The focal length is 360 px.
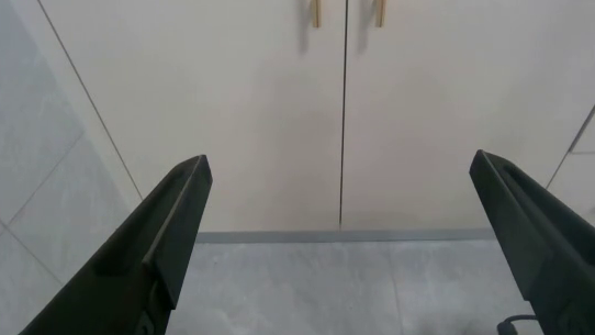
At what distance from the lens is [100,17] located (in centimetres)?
47.2

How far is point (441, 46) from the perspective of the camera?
1.582 feet

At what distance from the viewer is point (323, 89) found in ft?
1.74

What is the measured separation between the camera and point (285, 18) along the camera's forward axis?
1.520 ft

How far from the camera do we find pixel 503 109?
548 millimetres

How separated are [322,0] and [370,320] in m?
0.60

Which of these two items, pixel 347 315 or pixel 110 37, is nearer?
pixel 110 37

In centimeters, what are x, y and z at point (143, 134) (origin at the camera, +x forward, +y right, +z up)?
(59.5, -25.1, 5.4)

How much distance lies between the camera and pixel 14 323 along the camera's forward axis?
0.48 m

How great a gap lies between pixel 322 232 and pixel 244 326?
0.27 m

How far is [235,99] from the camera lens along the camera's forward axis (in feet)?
1.79

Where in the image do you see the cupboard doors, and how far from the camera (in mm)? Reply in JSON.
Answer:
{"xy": [240, 90], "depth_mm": 535}

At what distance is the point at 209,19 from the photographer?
18.38 inches

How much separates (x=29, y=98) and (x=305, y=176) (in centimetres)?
42.5

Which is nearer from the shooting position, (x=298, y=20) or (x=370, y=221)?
(x=298, y=20)

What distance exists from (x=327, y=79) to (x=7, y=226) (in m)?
0.47

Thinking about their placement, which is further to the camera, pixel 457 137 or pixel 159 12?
pixel 457 137

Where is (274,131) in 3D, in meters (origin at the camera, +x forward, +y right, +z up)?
(0.586, -0.036, 0.059)
